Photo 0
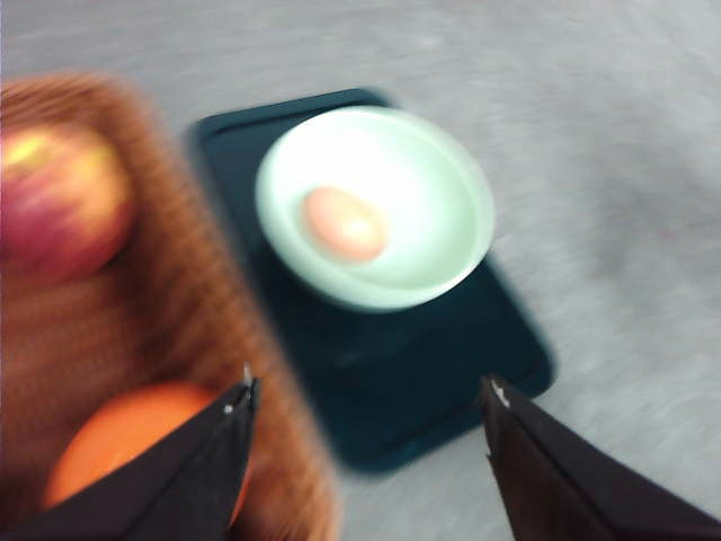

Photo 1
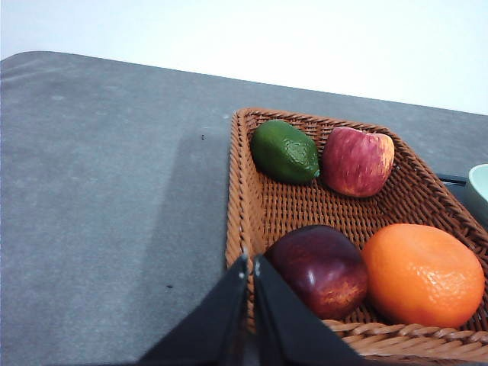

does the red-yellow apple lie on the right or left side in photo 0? Left.
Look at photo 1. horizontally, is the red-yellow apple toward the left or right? Right.
